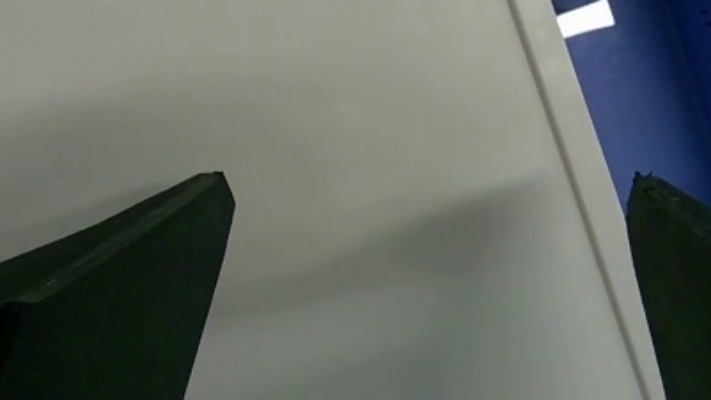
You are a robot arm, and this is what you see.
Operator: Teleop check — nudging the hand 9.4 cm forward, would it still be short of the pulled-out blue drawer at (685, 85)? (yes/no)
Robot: yes
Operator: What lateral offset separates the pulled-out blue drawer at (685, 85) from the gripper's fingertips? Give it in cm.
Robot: Something like 12.7 cm to the right.
